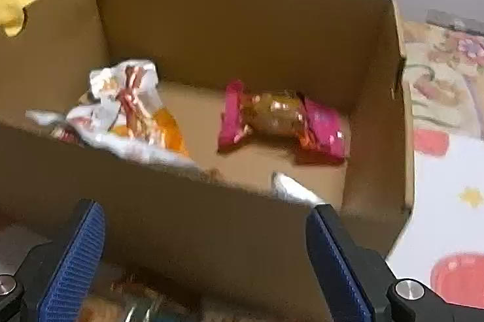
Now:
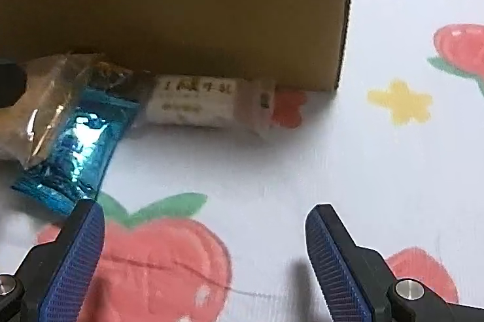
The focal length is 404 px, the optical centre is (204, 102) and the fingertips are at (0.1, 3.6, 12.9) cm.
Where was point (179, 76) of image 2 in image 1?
[221, 311]
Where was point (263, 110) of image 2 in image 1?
out of view
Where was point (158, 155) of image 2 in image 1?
out of view
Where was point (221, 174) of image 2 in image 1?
out of view
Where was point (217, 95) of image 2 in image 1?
out of view
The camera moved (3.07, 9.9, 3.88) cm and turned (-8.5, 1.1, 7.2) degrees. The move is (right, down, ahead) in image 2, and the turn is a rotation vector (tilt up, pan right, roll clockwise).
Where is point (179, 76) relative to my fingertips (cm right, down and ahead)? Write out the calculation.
Match in image 1: (221, 311)
Lens distortion: too large to triangulate
Depth by eye ≈ 18.7 cm
Right of the camera = (x − centre x) × depth ÷ focal length = (179 − 204) × 18.7 ÷ 404 = -1.2 cm
Down from the camera = (y − centre y) × depth ÷ focal length = (76 − 102) × 18.7 ÷ 404 = -1.2 cm
Offset = (right, down, depth) − fingertips = (-1.2, -1.2, 18.7) − (0.1, 3.6, 12.9) = (-1.3, -4.8, 5.8) cm
If I closed now, would that point be between the fingertips? no
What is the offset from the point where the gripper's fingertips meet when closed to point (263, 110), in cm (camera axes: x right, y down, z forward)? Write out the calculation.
Match in image 1: out of view, so can't triangulate
Depth by eye ≈ 17.5 cm
Right of the camera = (x − centre x) × depth ÷ focal length = (263 − 204) × 17.5 ÷ 404 = 2.6 cm
Down from the camera = (y − centre y) × depth ÷ focal length = (110 − 102) × 17.5 ÷ 404 = 0.3 cm
Offset = (right, down, depth) − fingertips = (2.6, 0.3, 17.5) − (0.1, 3.6, 12.9) = (2.5, -3.3, 4.6) cm
If I closed now, would that point be between the fingertips? no
